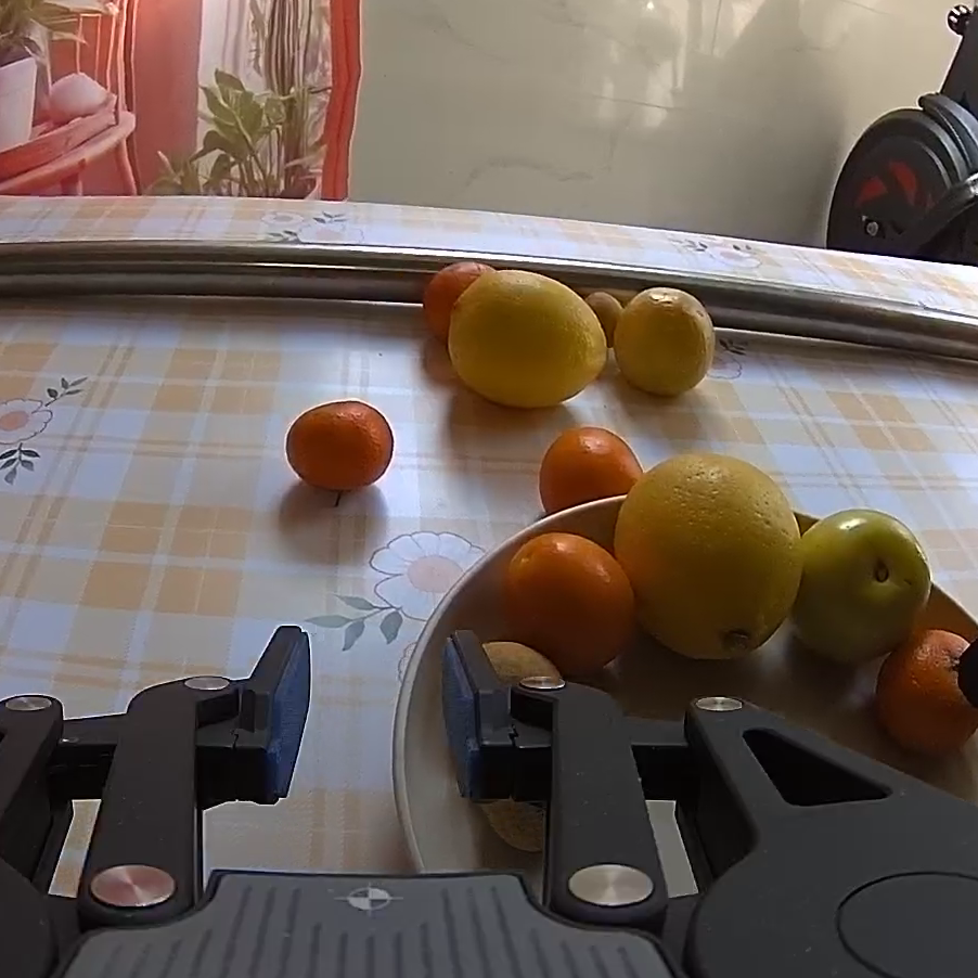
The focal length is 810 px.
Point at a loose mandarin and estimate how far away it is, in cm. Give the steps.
Location: (340, 445)
Endpoints: (286, 457), (394, 436)
Size in pixels = √((394 − 286)² + (457 − 436)²) = 110 px
Physical size ≈ 3.6 cm
Distance = focal length × physical size ÷ size in pixels = 810 × 3.6 ÷ 110 = 26.5 cm
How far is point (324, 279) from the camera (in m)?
0.381
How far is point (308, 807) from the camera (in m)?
0.187
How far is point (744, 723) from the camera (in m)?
0.084
